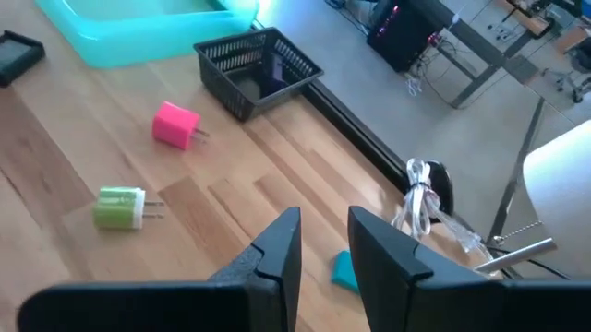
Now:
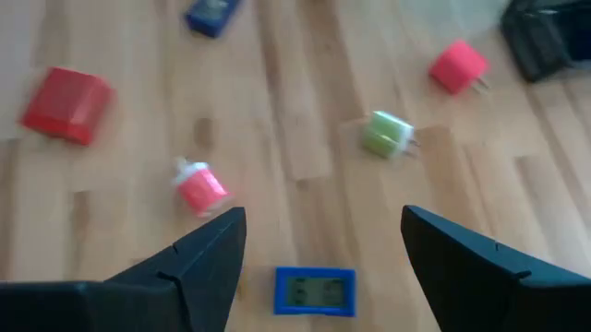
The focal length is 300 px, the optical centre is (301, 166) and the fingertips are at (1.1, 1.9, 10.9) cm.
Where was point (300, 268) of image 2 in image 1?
out of view
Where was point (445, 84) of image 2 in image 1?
[172, 142]
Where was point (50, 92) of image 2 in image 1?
out of view
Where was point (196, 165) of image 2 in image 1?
out of view
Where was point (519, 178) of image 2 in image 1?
[264, 196]
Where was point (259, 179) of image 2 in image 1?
out of view
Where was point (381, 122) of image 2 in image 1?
[109, 196]
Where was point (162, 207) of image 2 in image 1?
out of view
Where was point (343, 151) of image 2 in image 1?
[79, 243]
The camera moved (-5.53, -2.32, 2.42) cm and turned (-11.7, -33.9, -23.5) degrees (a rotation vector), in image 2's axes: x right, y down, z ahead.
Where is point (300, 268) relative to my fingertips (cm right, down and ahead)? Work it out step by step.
Match in image 1: out of view, so can't triangulate
Estimated depth: about 23.3 cm
Right of the camera = (x - centre x) * depth / focal length = (300 - 301) * 23.3 / 300 = -0.1 cm
Down from the camera = (y - centre y) * depth / focal length = (268 - 166) * 23.3 / 300 = 7.9 cm
Offset = (right, down, depth) - fingertips = (-0.1, 7.9, 23.3) - (1.1, 1.9, 10.9) = (-1.2, 6.0, 12.4) cm
Between the fingers? no
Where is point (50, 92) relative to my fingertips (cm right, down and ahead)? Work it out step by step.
Match in image 1: out of view, so can't triangulate
Estimated depth: about 24.1 cm
Right of the camera: about -20.5 cm
Down from the camera: about -6.0 cm
Offset = (right, down, depth) - fingertips = (-20.5, -6.0, 24.1) - (1.1, 1.9, 10.9) = (-21.6, -7.9, 13.2) cm
Between the fingers? no
